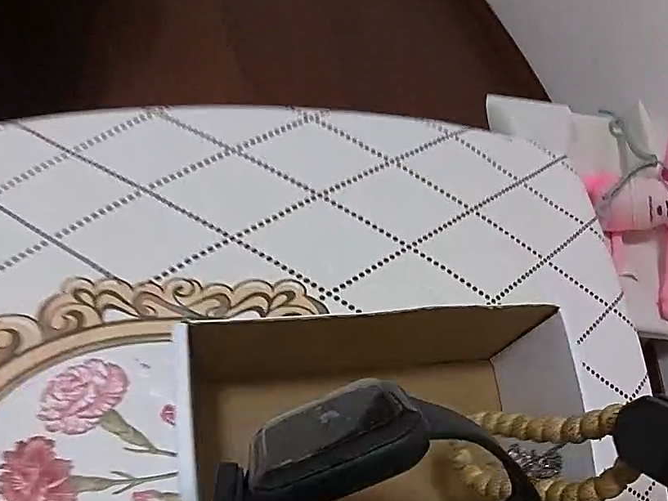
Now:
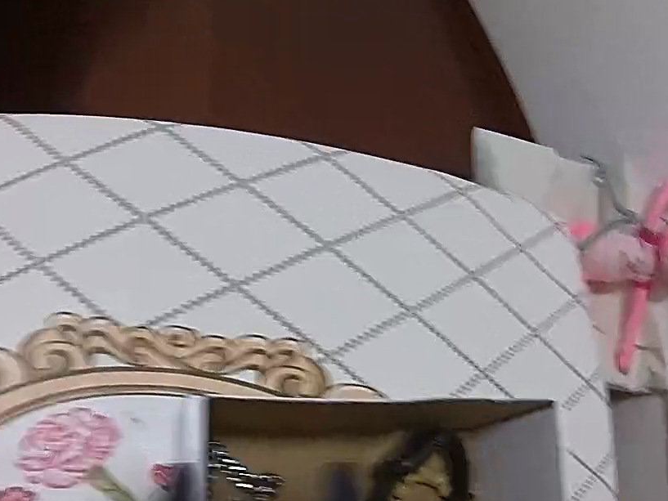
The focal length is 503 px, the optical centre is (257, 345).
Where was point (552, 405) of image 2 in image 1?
[557, 312]
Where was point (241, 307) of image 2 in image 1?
[240, 257]
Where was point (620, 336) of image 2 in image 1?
[660, 284]
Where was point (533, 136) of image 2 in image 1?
[549, 98]
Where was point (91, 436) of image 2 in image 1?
[104, 383]
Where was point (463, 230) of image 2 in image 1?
[458, 169]
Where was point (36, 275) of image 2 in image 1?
[50, 250]
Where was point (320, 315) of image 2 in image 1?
[317, 258]
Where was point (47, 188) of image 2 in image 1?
[55, 176]
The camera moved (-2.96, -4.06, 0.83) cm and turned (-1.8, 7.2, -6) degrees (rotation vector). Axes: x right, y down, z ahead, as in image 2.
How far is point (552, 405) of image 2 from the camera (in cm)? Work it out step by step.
Match in image 1: (557, 312)
Lens distortion: too large to triangulate
Depth by eye ≈ 21.4 cm
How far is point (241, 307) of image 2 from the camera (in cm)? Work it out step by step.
Match in image 1: (240, 257)
Lens distortion: small
Corrected for the turn = (240, 257) rotated by (1.8, -7.2, 6) degrees = (186, 235)
Disparity in y = 235 - 307 = -72 px
Pixels from centre = 235 - 345 = -110 px
Depth = (focal length × move down - pixels from centre × move ahead) / disparity = (503 × (-4.06) - (-110) × 0.83) / (-72) = (-2042.18 - (-91.3)) / (-72) = -1950.88 / (-72) = 27.1 cm
